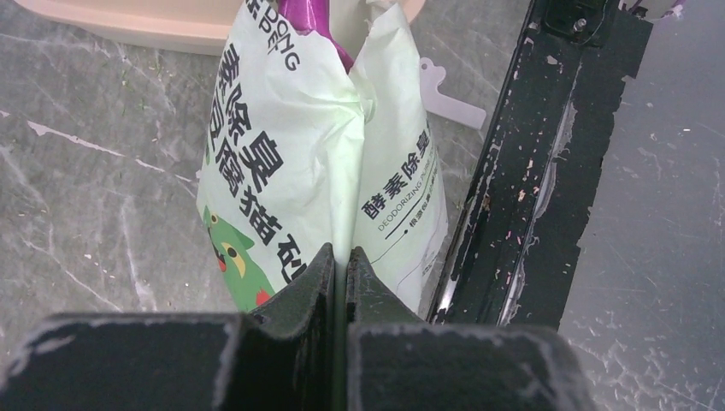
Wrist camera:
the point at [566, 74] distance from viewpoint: 0.380 m.
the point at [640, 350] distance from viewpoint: 0.355 m.
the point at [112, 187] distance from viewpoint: 0.355 m.
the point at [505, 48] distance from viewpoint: 0.384 m.
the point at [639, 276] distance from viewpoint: 0.361 m.
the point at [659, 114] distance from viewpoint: 0.379 m.
